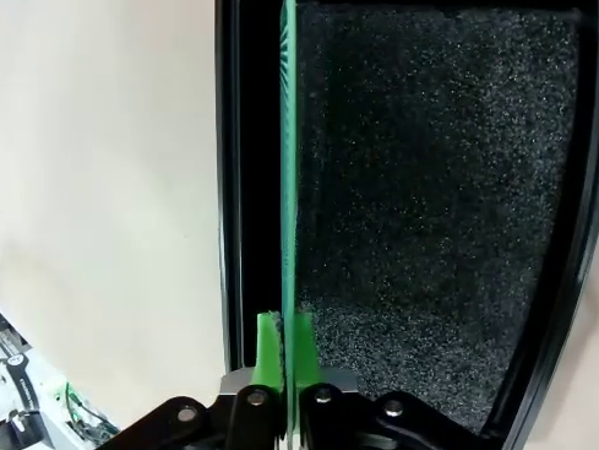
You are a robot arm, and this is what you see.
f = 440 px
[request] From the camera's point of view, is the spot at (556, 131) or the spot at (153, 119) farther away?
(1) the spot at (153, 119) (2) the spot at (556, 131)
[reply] 1
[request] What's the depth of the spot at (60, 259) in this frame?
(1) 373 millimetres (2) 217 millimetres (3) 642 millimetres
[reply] 1
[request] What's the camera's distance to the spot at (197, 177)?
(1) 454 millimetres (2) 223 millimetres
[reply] 2
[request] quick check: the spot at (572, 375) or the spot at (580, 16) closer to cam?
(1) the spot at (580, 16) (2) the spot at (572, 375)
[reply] 1
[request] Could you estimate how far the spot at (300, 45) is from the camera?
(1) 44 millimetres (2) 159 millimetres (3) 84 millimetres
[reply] 2
